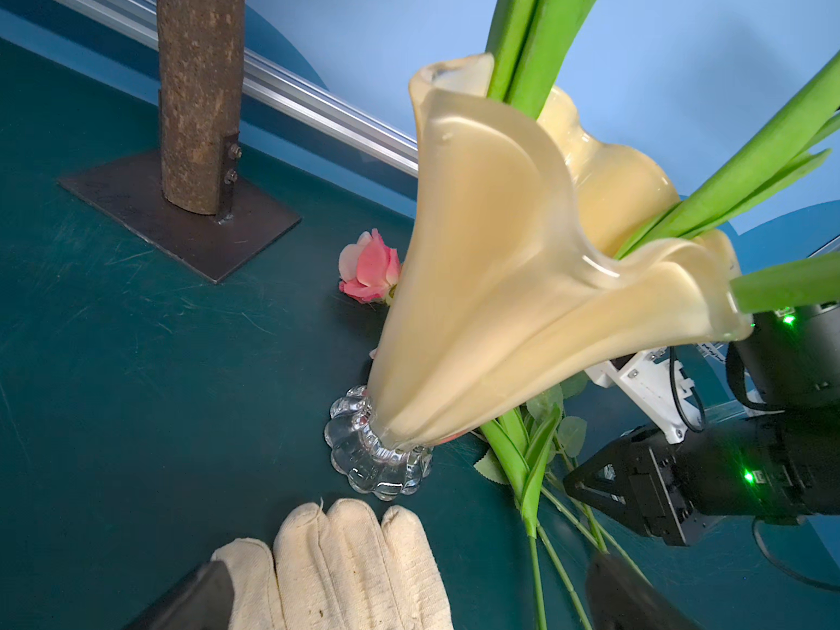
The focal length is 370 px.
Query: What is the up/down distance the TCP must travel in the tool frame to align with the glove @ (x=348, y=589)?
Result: down 12.1 centimetres
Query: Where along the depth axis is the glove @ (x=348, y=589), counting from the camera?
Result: approx. 21.0 centimetres
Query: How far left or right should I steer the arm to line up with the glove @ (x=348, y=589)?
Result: left 3.6 centimetres
